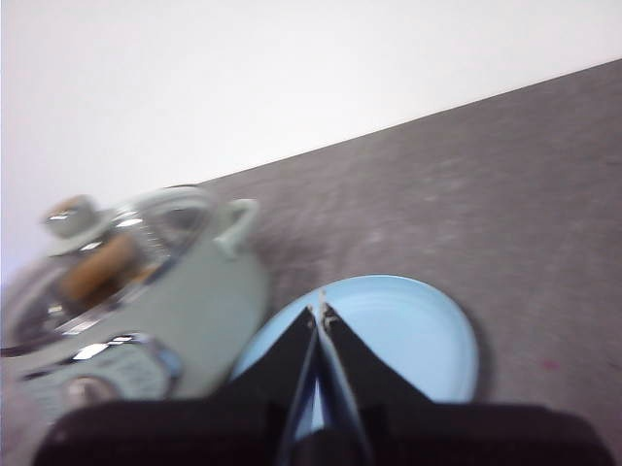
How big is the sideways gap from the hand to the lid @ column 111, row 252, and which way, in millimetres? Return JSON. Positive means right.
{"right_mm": -228}
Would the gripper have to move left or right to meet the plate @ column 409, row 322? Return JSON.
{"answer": "right"}
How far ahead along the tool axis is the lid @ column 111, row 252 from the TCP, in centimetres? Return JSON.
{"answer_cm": 32.9}
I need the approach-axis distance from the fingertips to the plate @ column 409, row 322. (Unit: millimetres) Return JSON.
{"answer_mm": 211}
